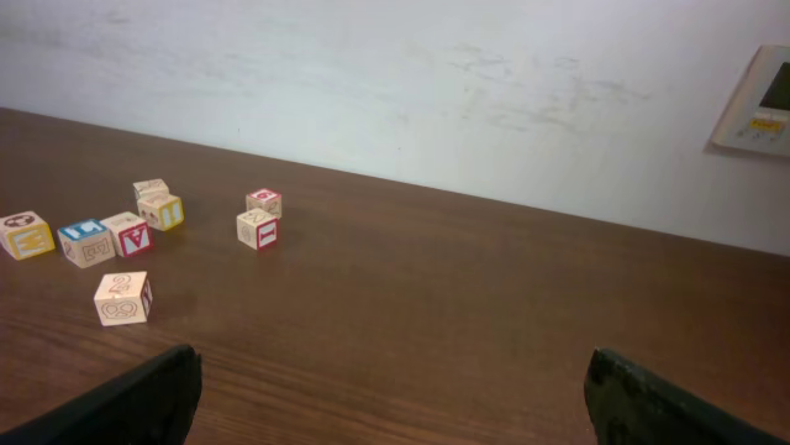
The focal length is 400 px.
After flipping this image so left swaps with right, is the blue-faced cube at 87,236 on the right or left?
right
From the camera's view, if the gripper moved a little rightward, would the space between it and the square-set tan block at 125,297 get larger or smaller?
larger
